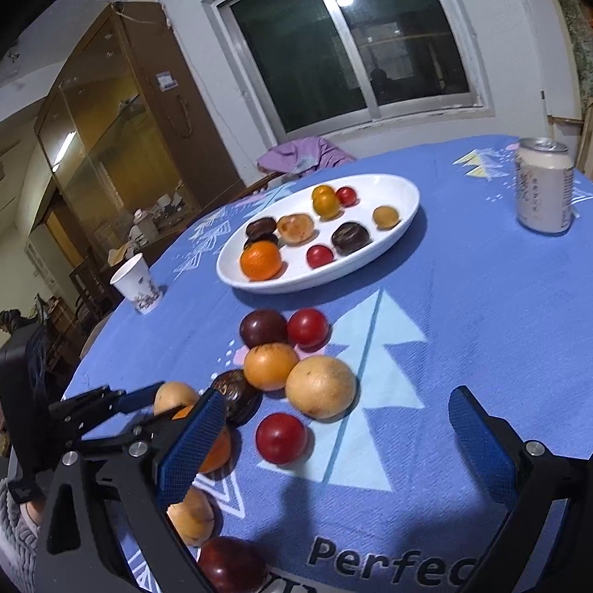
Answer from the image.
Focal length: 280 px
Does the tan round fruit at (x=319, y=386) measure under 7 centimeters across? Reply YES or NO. YES
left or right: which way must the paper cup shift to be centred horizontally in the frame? right
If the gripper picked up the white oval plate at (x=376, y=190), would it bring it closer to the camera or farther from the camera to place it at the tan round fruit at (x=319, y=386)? closer
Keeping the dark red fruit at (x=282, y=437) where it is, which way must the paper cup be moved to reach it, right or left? right
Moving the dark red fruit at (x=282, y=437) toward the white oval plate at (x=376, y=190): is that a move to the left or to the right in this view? right
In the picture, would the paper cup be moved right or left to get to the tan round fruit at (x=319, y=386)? right
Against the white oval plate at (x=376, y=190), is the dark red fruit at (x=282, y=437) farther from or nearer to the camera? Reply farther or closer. closer
